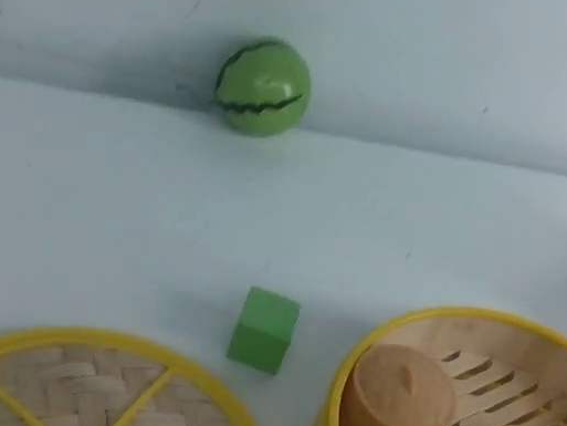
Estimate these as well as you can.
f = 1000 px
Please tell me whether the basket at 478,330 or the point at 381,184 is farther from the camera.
The point at 381,184
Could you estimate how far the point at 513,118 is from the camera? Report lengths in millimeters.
~857 mm
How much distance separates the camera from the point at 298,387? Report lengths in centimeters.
~63.5 cm
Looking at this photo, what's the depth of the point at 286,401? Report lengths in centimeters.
~62.6 cm
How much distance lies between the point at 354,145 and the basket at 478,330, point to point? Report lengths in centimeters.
~26.5 cm
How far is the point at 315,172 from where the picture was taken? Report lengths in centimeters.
~80.2 cm
